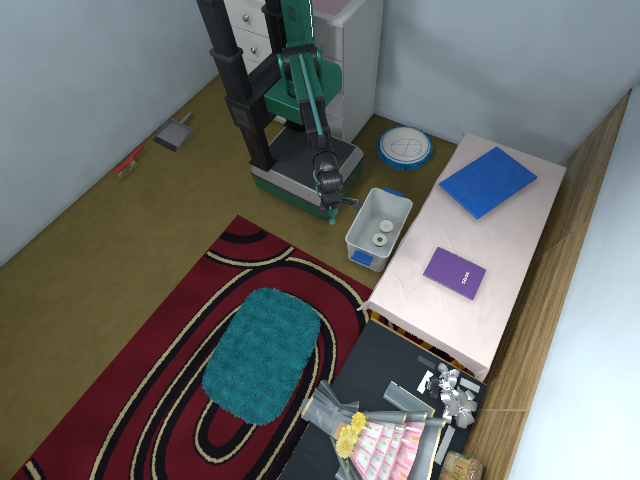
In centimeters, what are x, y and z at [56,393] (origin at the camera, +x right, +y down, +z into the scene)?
(-132.0, 76.9, 161.0)

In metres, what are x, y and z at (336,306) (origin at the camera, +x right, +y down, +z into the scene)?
(0.088, 0.354, 1.711)

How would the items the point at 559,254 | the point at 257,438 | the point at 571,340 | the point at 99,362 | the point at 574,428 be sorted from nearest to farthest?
the point at 574,428 → the point at 571,340 → the point at 559,254 → the point at 257,438 → the point at 99,362

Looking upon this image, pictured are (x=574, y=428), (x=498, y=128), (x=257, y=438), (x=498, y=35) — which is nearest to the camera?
(x=574, y=428)

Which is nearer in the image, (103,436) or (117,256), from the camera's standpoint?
(103,436)

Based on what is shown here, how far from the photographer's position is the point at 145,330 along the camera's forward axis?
1.724 meters

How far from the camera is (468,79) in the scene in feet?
5.889

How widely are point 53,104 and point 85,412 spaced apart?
167.4cm

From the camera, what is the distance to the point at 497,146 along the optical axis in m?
1.621

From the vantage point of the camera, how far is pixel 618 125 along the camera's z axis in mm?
1339

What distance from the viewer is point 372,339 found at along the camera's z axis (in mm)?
1334

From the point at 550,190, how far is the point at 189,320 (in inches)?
74.87

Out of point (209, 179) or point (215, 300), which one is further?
point (209, 179)

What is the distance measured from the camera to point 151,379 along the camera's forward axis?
1.605 meters

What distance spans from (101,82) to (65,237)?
0.998m

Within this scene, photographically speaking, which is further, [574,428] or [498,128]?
[498,128]

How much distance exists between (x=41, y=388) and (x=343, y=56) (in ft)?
7.450

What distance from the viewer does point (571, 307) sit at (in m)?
0.961

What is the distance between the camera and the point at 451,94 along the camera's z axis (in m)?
1.919

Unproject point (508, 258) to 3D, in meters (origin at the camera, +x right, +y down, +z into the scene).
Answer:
(0.786, 0.077, 1.341)

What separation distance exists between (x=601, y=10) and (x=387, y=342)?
1.592m

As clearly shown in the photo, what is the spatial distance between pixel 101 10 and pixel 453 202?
219.6cm

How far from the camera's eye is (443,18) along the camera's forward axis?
1626mm
